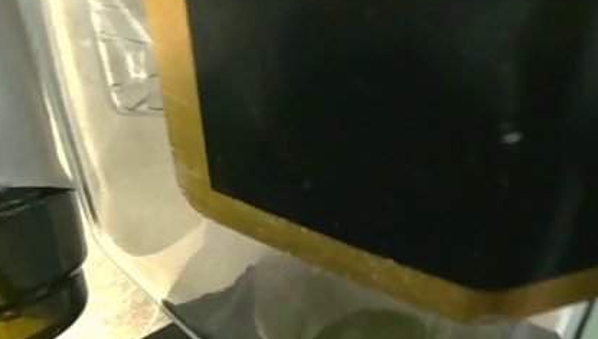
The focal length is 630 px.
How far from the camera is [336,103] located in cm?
5.2

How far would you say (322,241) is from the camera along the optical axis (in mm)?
60

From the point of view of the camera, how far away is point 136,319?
0.537ft

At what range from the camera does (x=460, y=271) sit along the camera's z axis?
54 mm
